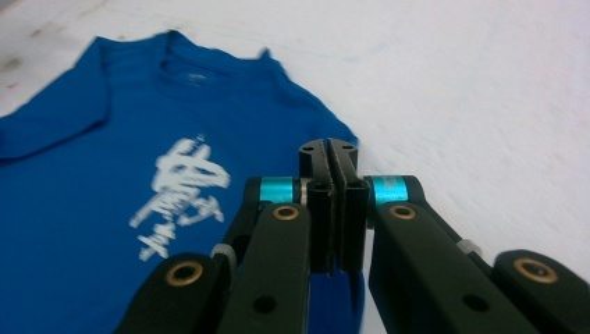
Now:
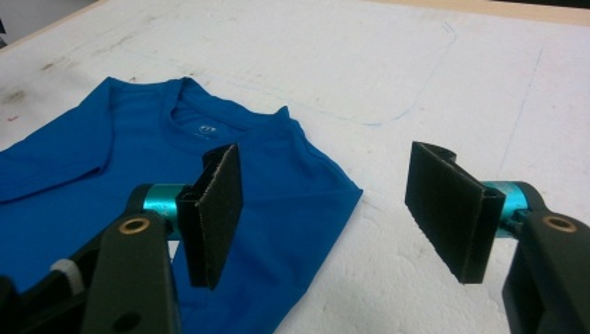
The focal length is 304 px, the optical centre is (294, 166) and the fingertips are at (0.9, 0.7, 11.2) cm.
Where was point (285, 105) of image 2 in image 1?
[268, 48]
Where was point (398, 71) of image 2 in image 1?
[376, 6]
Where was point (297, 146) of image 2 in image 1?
[280, 85]
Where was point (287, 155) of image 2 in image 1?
[271, 93]
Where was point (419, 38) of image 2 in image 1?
out of view
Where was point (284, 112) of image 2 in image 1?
[267, 55]
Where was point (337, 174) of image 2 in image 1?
[319, 107]
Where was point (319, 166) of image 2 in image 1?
[302, 100]
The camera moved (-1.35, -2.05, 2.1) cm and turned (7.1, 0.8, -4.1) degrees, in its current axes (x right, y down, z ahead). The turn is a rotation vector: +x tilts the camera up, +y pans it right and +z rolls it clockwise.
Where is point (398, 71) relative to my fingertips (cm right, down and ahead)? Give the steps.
Same point in image 1: (376, 6)
Lens distortion: small
With the camera's turn undone = (376, 6) rotated by (-7.1, -0.8, 4.1) degrees = (377, 57)
Disparity in x = 377 - 398 = -21 px
Pixels from centre = 377 - 294 = 83 px
Depth = (focal length × move right - pixels from centre × move ahead) / disparity = (304 × (-1.35) - 83 × 2.1) / (-21) = (-410.4 - 174.3) / (-21) = -584.7 / (-21) = 27.8 cm
Right of the camera = (x - centre x) × depth / focal length = (398 - 294) × 27.8 / 304 = 9.5 cm
Down from the camera = (y - centre y) × depth / focal length = (71 - 166) × 27.8 / 304 = -8.7 cm
Offset = (right, down, depth) - fingertips = (9.5, -8.7, 27.8) - (0.9, 0.7, 11.2) = (8.6, -9.4, 16.6) cm
Between the fingers? no
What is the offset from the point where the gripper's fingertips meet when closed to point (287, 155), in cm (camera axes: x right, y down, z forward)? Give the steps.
Same point in image 1: (271, 93)
Lens distortion: small
With the camera's turn undone = (271, 93) rotated by (-7.1, -0.8, 4.1) degrees = (271, 130)
Disparity in y = 130 - 155 = -25 px
Pixels from centre = 130 - 166 = -36 px
Depth = (focal length × move down - pixels from centre × move ahead) / disparity = (304 × (-2.05) - (-36) × 2.1) / (-25) = (-623.2 - (-75.6)) / (-25) = -547.6 / (-25) = 21.9 cm
Right of the camera = (x - centre x) × depth / focal length = (287 - 294) × 21.9 / 304 = -0.5 cm
Down from the camera = (y - centre y) × depth / focal length = (155 - 166) × 21.9 / 304 = -0.8 cm
Offset = (right, down, depth) - fingertips = (-0.5, -0.8, 21.9) - (0.9, 0.7, 11.2) = (-1.4, -1.5, 10.7) cm
Between the fingers? no
